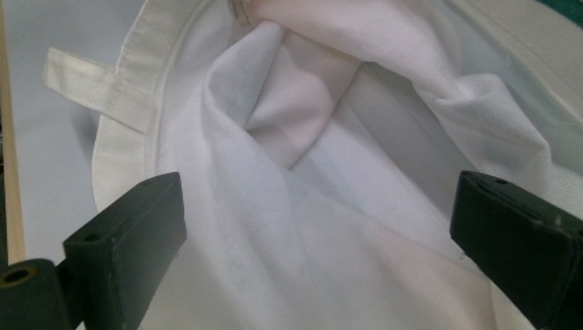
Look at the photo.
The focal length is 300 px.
Input: distance camera the white strap at pixel column 96, row 85
Output: 16.2cm.
Input: distance camera point column 365, row 101
Output: 19.4cm.
Input: distance camera point column 216, row 139
Output: 15.1cm.
Input: distance camera point column 439, row 234
Output: 15.2cm.
Input: distance camera point column 508, row 162
Output: 12.8cm.
Input: distance camera point column 28, row 41
Output: 30.0cm.
Input: How far away from the viewer does point column 197, row 253 sit?
Output: 14.4cm.
